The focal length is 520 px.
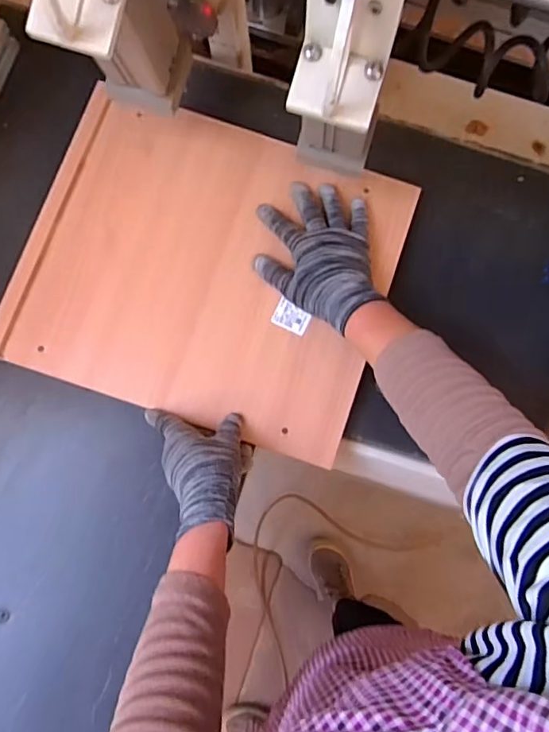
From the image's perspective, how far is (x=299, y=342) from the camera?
0.604m

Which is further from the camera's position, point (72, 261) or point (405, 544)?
point (405, 544)

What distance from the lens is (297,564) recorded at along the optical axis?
1487mm

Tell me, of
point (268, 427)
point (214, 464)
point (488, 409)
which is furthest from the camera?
point (268, 427)

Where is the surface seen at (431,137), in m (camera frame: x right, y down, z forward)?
(0.204, -0.294, 0.676)

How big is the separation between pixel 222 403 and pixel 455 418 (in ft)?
0.876

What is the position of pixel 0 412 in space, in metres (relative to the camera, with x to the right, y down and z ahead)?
(-0.311, 0.054, 0.614)

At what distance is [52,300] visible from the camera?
625 mm

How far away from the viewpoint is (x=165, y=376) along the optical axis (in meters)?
0.600

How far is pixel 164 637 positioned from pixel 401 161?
0.591 metres

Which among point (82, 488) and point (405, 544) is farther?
point (405, 544)

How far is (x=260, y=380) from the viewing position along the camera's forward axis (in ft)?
1.964

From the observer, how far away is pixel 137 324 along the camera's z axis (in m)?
0.615

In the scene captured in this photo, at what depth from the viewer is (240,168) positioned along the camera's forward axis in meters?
0.647

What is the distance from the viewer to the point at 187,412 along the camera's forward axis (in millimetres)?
594

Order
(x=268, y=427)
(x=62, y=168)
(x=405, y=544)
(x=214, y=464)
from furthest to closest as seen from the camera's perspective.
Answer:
(x=405, y=544)
(x=62, y=168)
(x=268, y=427)
(x=214, y=464)

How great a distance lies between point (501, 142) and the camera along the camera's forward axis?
1.001 meters

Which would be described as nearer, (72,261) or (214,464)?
(214,464)

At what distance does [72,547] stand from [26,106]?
528 millimetres

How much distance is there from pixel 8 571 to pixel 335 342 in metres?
0.443

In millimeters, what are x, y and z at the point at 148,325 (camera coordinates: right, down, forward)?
(-143, -46, 613)

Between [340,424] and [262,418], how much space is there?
0.291 ft

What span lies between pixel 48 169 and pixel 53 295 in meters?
0.153
